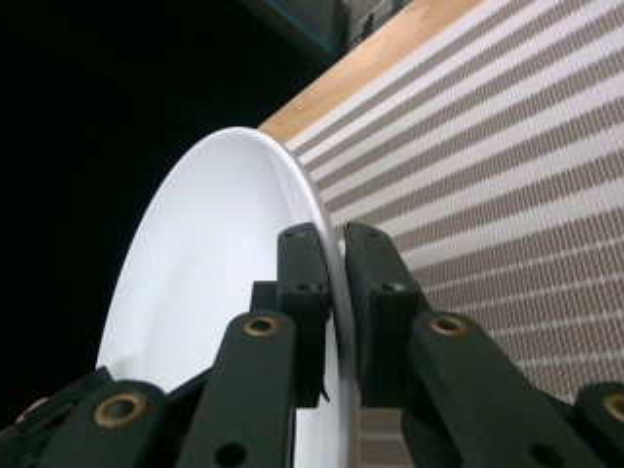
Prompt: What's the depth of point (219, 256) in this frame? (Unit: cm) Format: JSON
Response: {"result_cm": 21.0}

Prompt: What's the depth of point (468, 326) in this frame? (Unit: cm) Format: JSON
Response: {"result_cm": 7.2}

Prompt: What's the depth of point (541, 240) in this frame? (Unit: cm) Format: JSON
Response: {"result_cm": 17.2}

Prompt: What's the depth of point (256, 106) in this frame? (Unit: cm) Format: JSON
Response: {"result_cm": 135.8}

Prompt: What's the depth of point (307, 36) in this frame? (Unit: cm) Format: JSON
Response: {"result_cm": 132.2}

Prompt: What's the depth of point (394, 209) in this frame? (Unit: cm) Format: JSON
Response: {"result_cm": 23.8}

